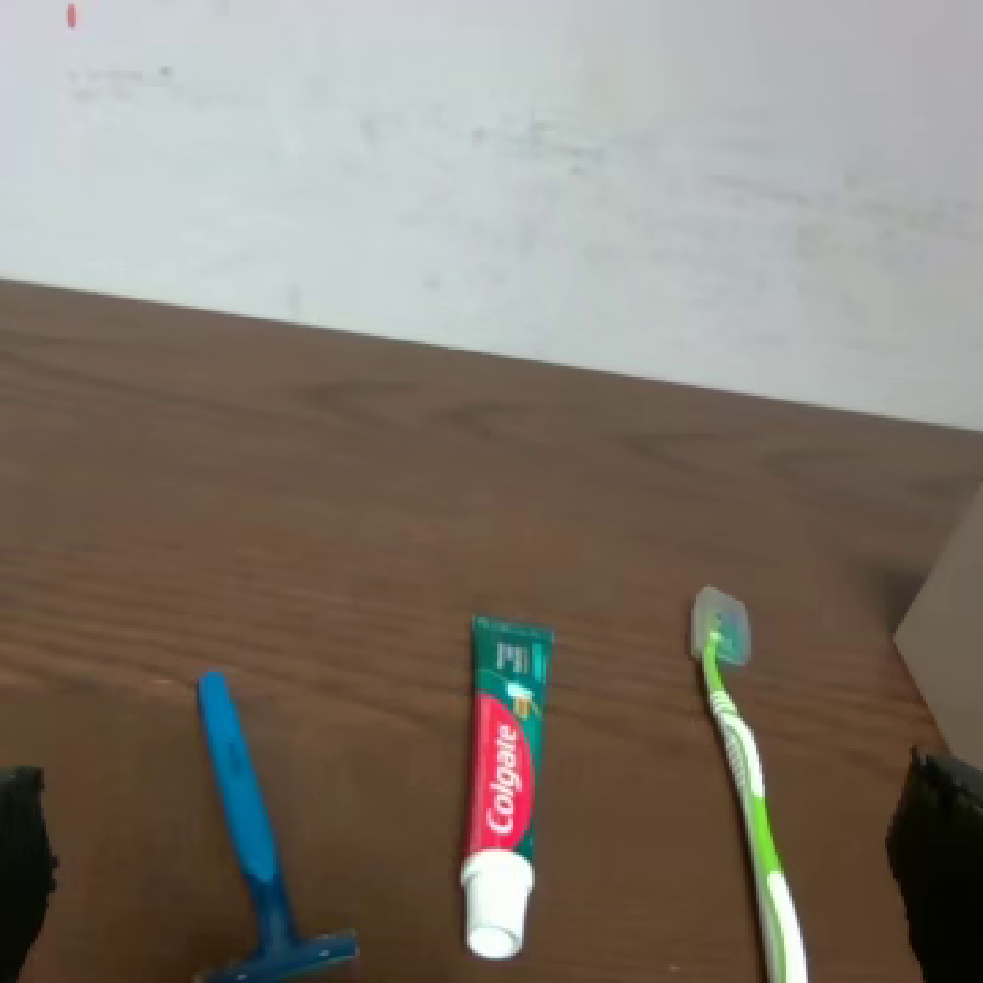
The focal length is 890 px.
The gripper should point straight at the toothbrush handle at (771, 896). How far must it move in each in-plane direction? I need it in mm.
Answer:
99 mm right / 162 mm down
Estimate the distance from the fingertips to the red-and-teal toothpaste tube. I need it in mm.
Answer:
approximately 259 mm
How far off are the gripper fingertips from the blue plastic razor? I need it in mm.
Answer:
approximately 205 mm
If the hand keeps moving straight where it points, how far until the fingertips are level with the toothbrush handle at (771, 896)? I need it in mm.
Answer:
approximately 122 mm
